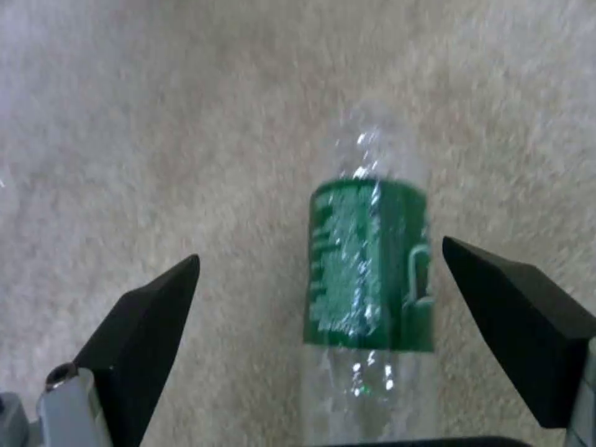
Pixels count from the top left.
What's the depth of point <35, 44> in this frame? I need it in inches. Maybe 9.9 in.
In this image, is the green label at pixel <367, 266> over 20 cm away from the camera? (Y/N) N
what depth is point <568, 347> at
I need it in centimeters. It's about 7.1 cm away.
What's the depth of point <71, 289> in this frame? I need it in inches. Looks like 7.6 in.
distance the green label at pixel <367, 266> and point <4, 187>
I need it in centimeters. It's about 26.1 cm.
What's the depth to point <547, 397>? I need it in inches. 3.0 in, roughly.
